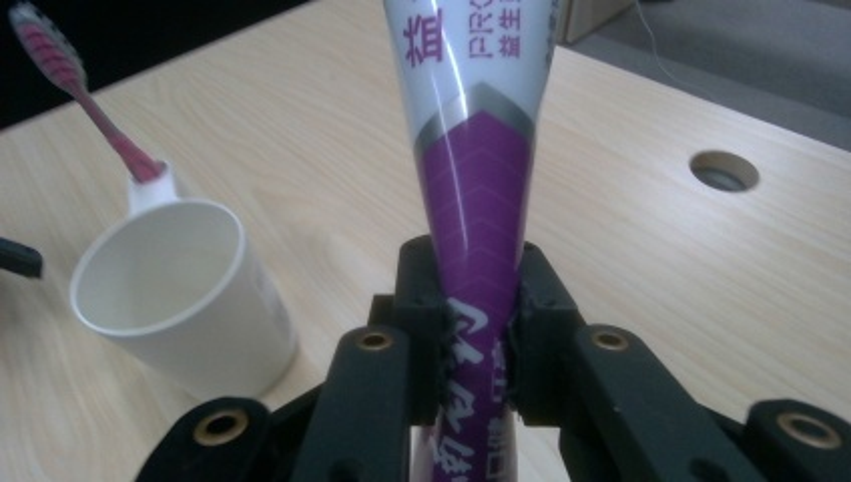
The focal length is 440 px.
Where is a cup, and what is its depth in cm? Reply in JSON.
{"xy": [175, 294], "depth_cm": 24.7}
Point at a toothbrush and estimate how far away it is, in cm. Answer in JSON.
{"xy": [51, 53], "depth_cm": 16.6}
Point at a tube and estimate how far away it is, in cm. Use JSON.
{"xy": [470, 45], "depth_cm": 7.1}
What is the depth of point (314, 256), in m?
0.32
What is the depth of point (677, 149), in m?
0.36
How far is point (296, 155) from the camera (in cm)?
38.8
